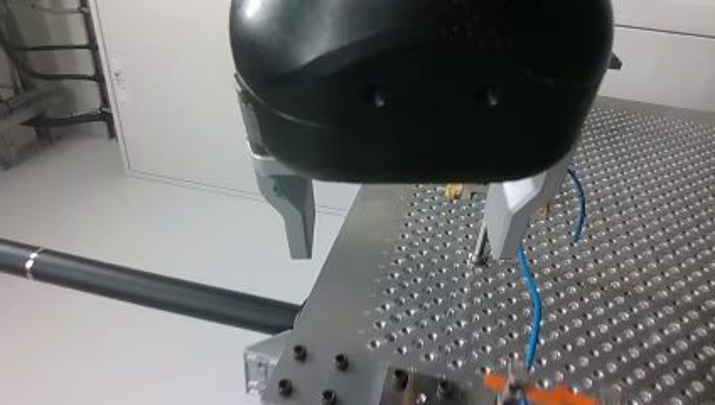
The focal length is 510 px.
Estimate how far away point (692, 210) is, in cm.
58.3
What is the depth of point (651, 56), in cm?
125.5
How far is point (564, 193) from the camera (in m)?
0.591
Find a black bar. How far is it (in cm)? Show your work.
Pixel: (144, 287)
Endpoints: (143, 304), (149, 274)
Size in the image = sqrt((149 - 143)^2 + (304 - 274)^2) = 31 px
Physical size ≈ 2.6 cm
Depth = focal length * physical size / size in the image = 510 * 2.6 / 31 = 42.8 cm
